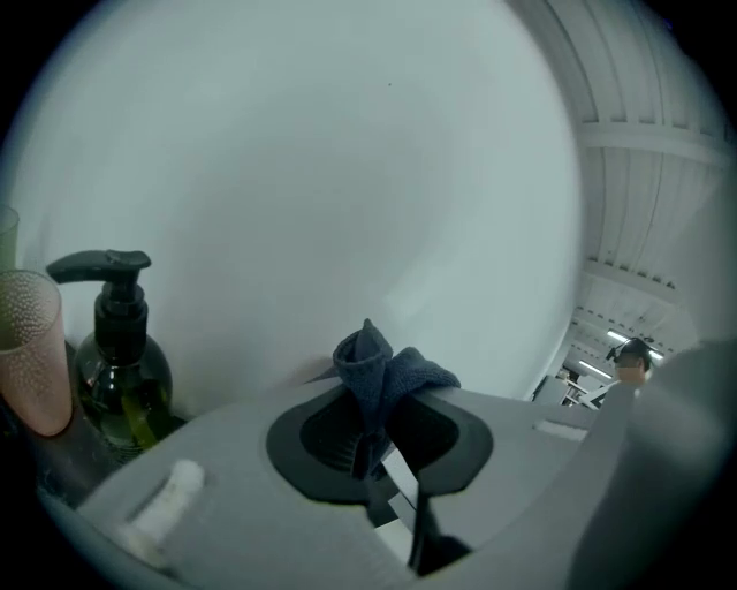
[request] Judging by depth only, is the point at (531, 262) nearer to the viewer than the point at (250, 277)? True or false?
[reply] false
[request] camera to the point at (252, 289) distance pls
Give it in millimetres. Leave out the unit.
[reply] 119
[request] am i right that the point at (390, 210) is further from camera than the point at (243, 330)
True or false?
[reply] true
